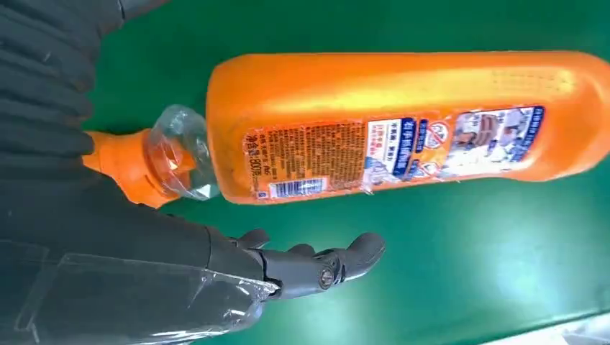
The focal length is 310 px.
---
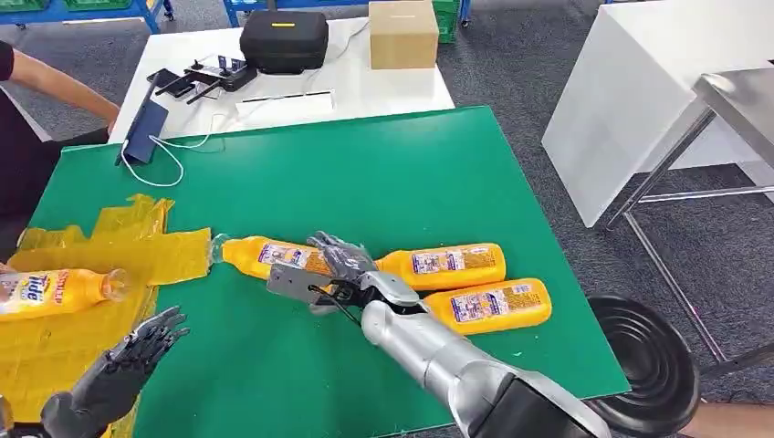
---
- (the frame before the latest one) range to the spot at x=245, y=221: 318 millimeters
